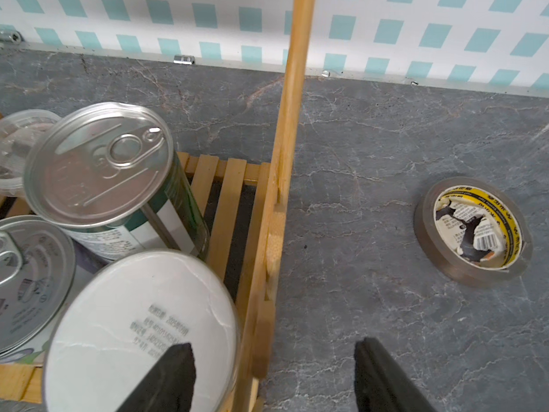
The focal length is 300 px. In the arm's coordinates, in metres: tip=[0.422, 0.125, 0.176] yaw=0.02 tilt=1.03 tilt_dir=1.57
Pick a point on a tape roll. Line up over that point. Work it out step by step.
Tape roll: pixel (474, 238)
Spot straight below the gripper: (269, 386)
Offset right in the picture ≈ 0.200 m
Offset up in the picture ≈ 0.118 m
Picture right, in the arm's axes = (cos(yaw), sin(yaw)) = (cos(0.02), sin(0.02)) = (1.000, 0.020)
Picture up, in the arm's axes = (-sin(yaw), cos(yaw)) = (-0.020, 1.000)
Move = offset right × picture right + offset up × picture up = 0.200 × (1.000, 0.020) + 0.118 × (-0.020, 1.000) = (0.198, 0.122) m
Target = tip + move = (0.422, 0.125) + (0.198, 0.122) = (0.620, 0.247) m
Distance to move = √(0.198² + 0.122²) = 0.233 m
Lined up before the move (within 0.02 m)? 0.233 ≥ 0.02, so no
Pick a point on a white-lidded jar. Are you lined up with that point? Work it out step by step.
White-lidded jar: pixel (140, 335)
Spot straight below the gripper: (269, 386)
Offset right in the picture ≈ -0.063 m
Offset up in the picture ≈ 0.015 m
Picture right, in the arm's axes = (cos(yaw), sin(yaw)) = (cos(0.02), sin(0.02)) = (1.000, 0.020)
Picture up, in the arm's axes = (-sin(yaw), cos(yaw)) = (-0.020, 1.000)
Move = offset right × picture right + offset up × picture up = -0.063 × (1.000, 0.020) + 0.015 × (-0.020, 1.000) = (-0.063, 0.014) m
Target = tip + move = (0.422, 0.125) + (-0.063, 0.014) = (0.359, 0.139) m
Distance to move = √((-0.063)² + 0.014²) = 0.065 m
Lined up (within 0.02 m)? 0.065 ≥ 0.02, so no
